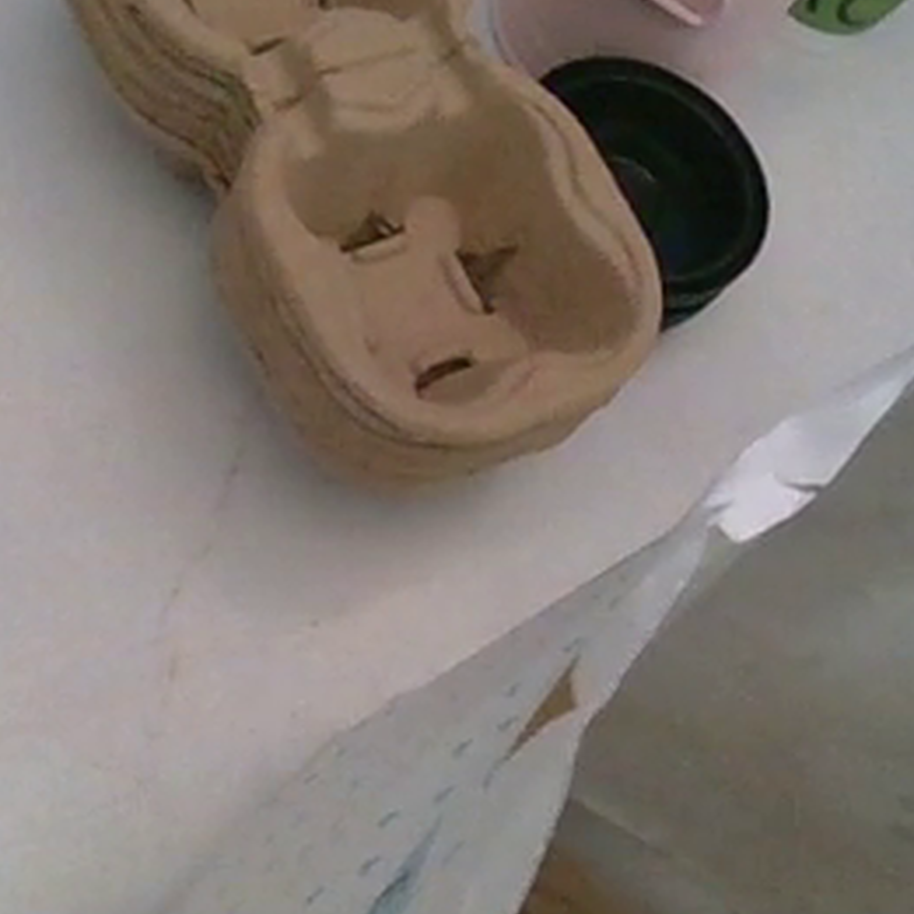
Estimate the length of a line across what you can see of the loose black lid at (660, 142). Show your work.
Physical size ≈ 8.5 cm
Edges: (617, 57), (731, 282)
Apparent size = √((731 − 617)² + (282 − 57)²) = 252 px
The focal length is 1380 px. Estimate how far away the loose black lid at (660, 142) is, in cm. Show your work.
Depth = focal length × physical size ÷ apparent size = 1380 × 8.5 ÷ 252 = 46.5 cm
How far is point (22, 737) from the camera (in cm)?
35.8
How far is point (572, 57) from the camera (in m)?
0.473
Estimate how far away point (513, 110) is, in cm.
38.4
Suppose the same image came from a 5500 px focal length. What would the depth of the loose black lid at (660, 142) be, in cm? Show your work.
Depth = focal length × physical size ÷ apparent size = 5500 × 8.5 ÷ 252 = 185.5 cm
